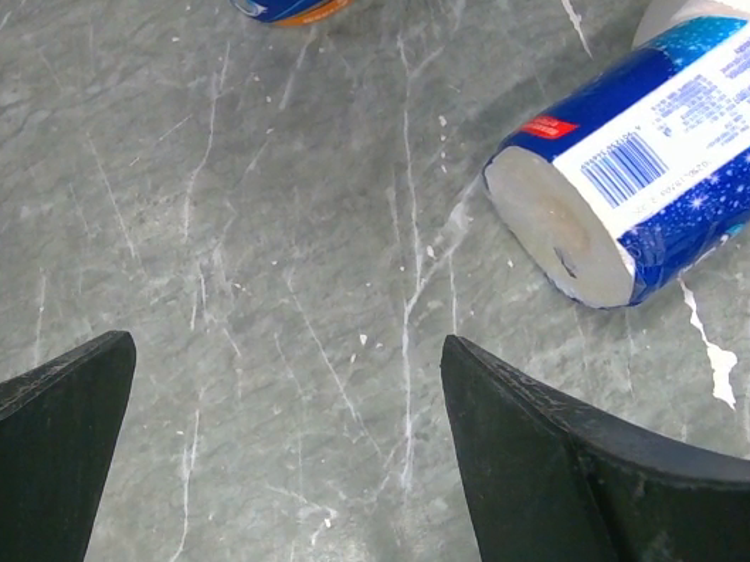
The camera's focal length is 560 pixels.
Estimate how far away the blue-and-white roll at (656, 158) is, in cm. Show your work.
True span ≈ 9.3 cm
Opposite edges: (601, 76), (715, 246)
Apparent span = √((715 − 601)² + (246 − 76)²) = 205 px
Depth = focal length × true span / apparent span = 560 × 9.3 / 205 = 25.4 cm
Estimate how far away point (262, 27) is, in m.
0.359
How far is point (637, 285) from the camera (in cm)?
24.6
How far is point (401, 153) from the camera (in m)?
0.347
